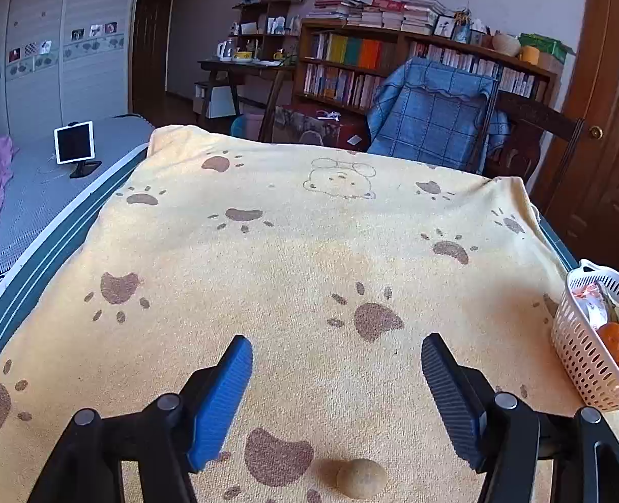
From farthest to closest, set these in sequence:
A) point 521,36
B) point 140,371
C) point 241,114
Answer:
point 241,114, point 521,36, point 140,371

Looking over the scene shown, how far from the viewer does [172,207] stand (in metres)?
0.352

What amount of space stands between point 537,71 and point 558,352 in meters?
1.298

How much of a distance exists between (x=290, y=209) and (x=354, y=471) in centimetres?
28.6

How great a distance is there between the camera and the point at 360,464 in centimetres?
14.8

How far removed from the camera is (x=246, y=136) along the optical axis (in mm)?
2465

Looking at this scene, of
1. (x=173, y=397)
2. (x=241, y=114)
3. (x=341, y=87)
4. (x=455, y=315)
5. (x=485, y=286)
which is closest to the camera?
(x=173, y=397)

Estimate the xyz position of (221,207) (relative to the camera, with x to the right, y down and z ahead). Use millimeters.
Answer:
(-104, -51, 357)

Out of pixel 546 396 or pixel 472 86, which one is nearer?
pixel 546 396

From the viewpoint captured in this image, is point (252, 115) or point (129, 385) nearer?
point (129, 385)

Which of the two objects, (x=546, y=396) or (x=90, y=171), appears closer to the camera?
(x=546, y=396)

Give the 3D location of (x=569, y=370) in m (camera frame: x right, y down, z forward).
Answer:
(0.248, 0.115, 0.207)

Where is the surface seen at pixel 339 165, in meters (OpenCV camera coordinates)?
(0.044, -0.133, 0.467)

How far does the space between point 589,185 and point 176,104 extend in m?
4.559

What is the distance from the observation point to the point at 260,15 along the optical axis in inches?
88.70

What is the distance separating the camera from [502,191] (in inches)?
18.62

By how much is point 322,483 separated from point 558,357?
262mm

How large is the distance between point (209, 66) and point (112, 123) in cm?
106.1

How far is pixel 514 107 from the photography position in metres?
0.948

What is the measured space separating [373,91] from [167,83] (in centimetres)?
440.2

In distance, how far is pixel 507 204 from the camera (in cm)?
45.4

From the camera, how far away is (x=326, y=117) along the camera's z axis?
1.606 metres

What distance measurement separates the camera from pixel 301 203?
382mm
